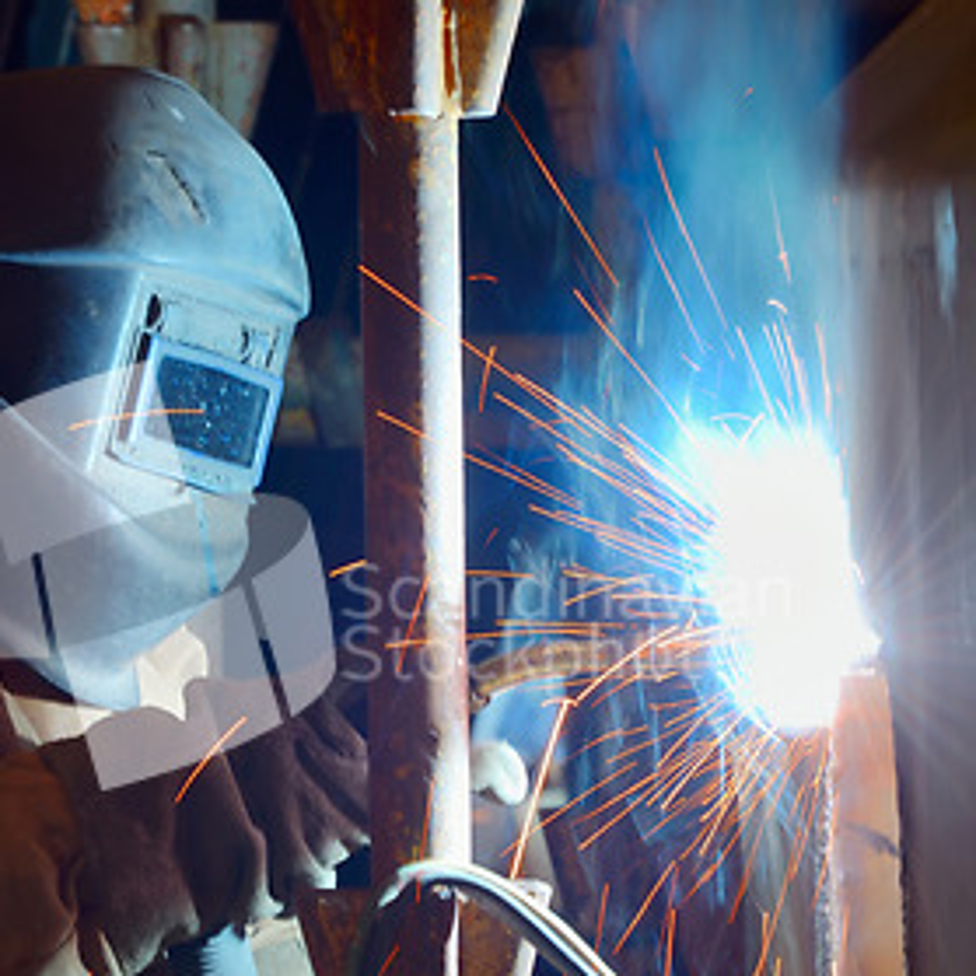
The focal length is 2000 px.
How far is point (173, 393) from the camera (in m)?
1.05
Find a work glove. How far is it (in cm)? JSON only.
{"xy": [218, 834], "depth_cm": 87.5}
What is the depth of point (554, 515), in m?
1.36
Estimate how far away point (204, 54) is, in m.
1.36
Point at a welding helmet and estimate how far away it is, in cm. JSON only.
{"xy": [61, 348], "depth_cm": 103.2}
